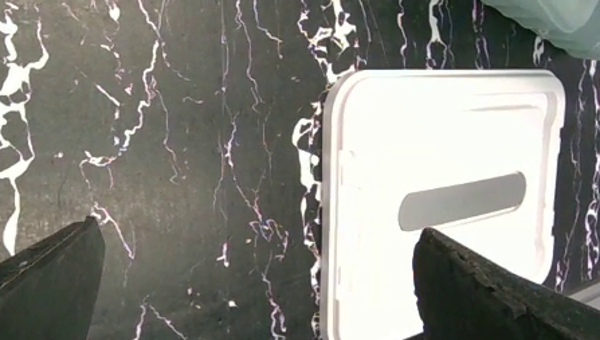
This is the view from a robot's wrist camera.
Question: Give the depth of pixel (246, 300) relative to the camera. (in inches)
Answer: Close to 15.3 in.

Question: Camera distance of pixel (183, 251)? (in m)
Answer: Roughly 0.354 m.

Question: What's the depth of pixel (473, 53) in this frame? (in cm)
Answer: Depth: 50.0 cm.

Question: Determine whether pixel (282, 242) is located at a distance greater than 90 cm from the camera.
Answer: no

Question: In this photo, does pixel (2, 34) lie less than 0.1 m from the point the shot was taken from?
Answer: no

